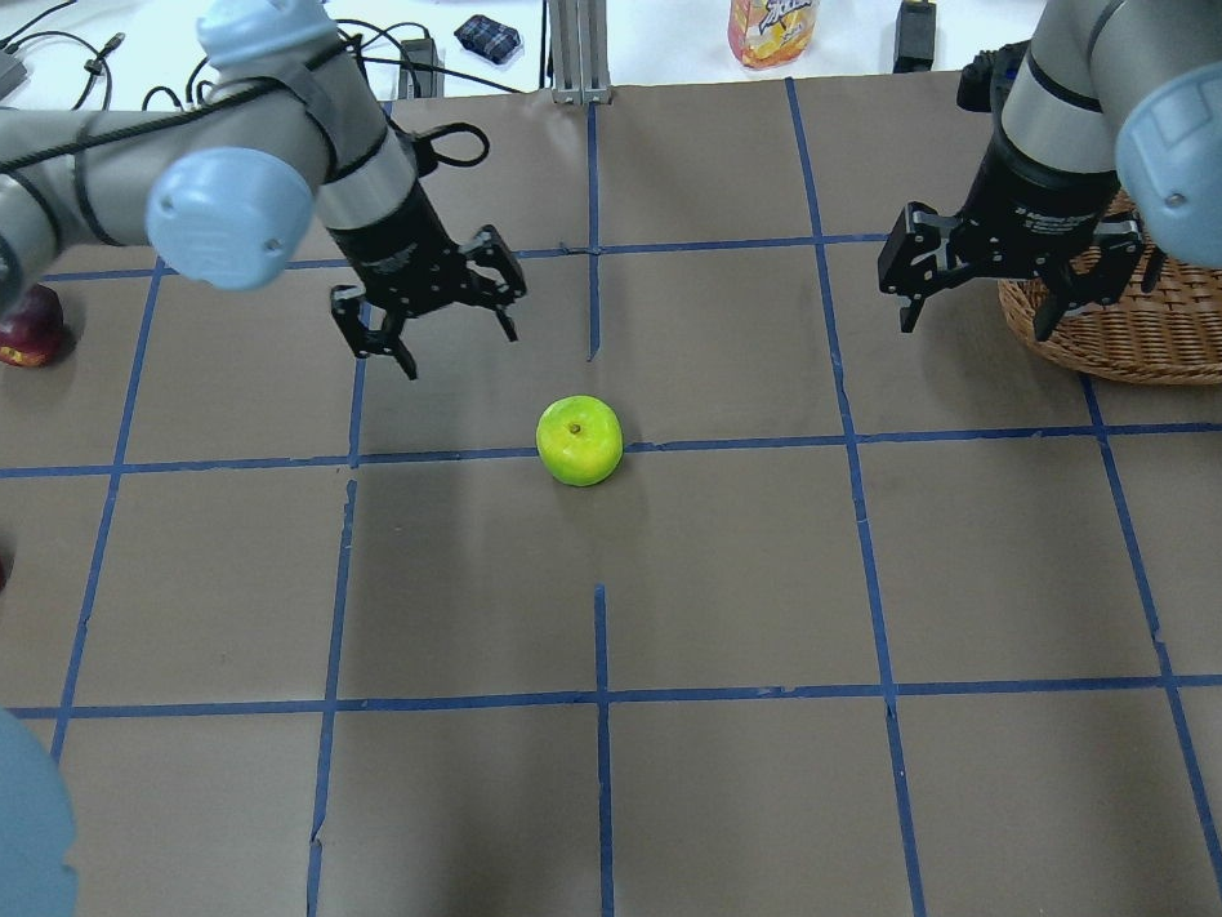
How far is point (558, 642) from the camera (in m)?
0.81
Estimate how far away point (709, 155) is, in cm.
103.3
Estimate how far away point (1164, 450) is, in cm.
85.2
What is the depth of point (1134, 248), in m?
0.54
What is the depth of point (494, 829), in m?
0.74
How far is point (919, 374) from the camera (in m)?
0.90
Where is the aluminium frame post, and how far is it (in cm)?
(579, 48), 99.5 cm
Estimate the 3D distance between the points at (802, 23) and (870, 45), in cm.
12.0
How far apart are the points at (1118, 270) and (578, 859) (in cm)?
57.9
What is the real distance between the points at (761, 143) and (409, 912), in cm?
86.2
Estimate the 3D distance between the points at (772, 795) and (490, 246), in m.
0.50
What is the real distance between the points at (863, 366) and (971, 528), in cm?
19.0
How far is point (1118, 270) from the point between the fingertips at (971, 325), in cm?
10.1
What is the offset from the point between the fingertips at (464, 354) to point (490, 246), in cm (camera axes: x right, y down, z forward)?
3.1, -6.9, -9.4
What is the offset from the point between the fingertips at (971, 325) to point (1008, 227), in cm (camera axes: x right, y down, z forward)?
-3.1, -3.8, -12.0
